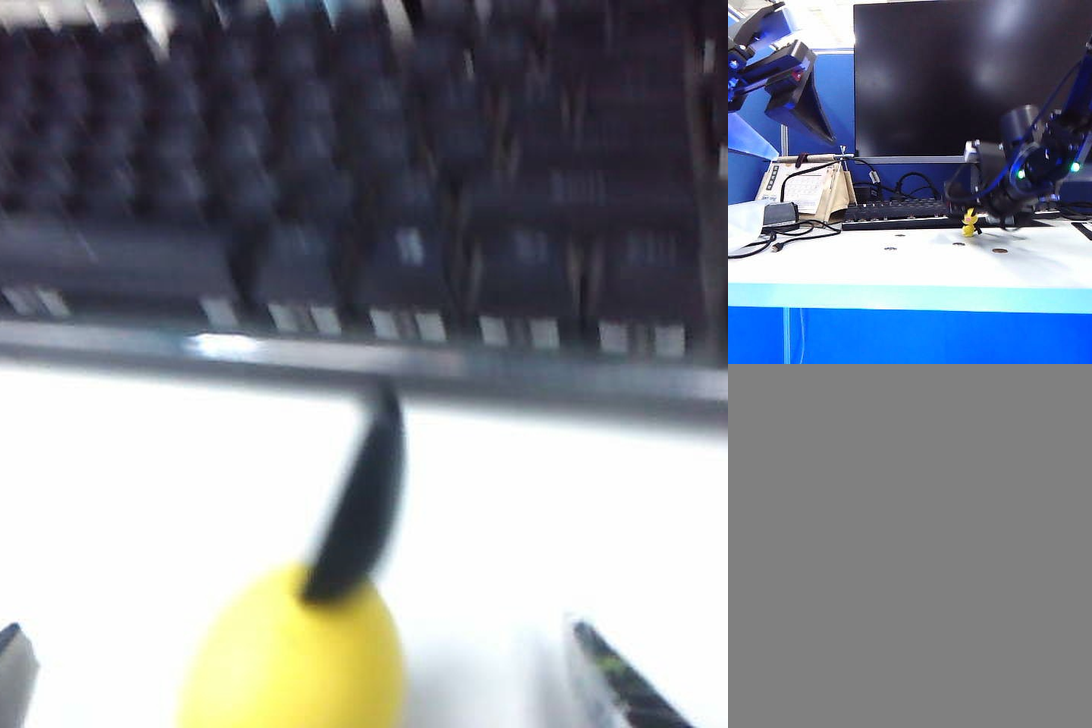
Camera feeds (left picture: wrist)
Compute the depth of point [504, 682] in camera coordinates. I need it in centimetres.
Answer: 11.7
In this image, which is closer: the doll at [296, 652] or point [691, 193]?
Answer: doll at [296, 652]
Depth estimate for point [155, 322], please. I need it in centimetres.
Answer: 15.9
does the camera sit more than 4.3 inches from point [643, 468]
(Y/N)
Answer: Y.
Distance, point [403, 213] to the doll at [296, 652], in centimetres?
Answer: 9.8
